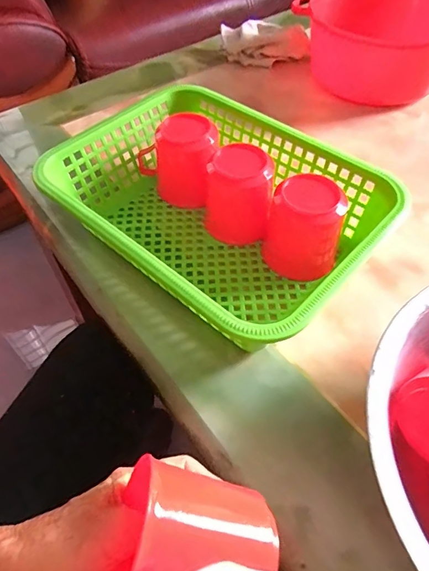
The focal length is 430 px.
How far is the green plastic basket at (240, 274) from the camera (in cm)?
41.1
